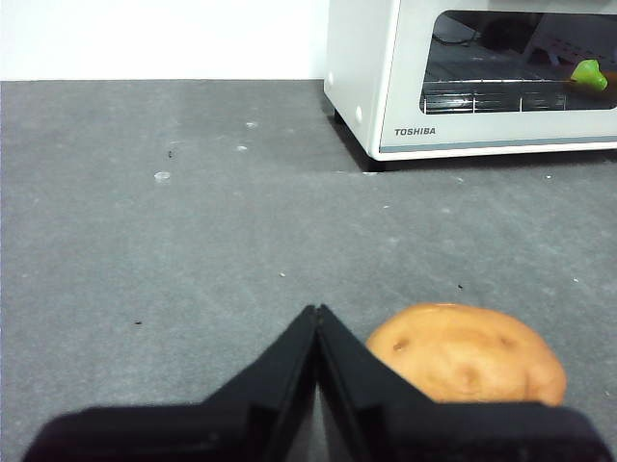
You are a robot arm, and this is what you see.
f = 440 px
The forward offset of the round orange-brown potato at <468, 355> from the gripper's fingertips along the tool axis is 0.05 m.
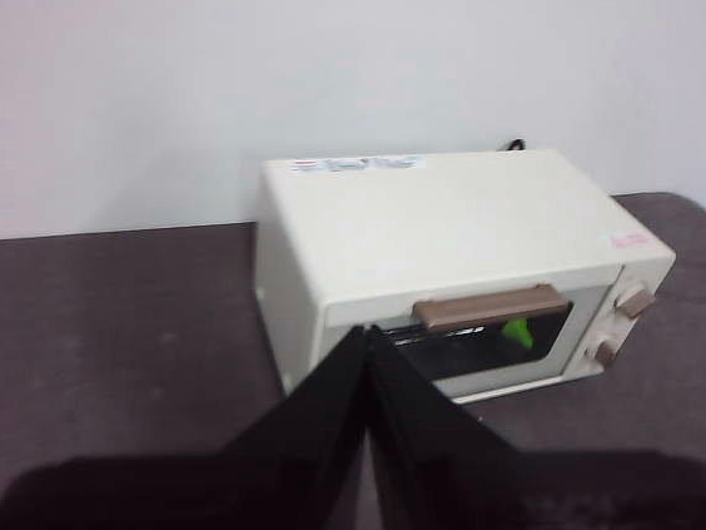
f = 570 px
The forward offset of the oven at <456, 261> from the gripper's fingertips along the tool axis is 0.34 m.
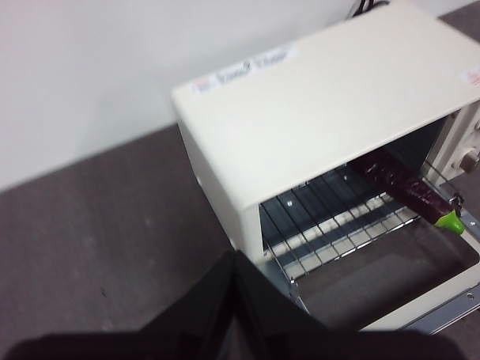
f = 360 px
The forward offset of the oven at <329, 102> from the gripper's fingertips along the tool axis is 0.30 m.
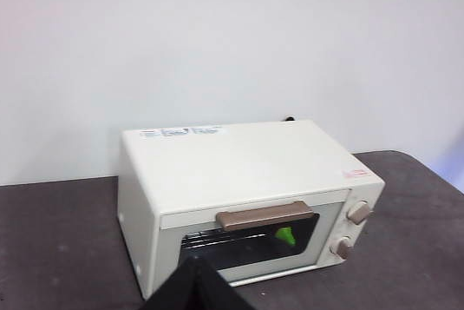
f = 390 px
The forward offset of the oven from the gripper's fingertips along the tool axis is 0.37 m.
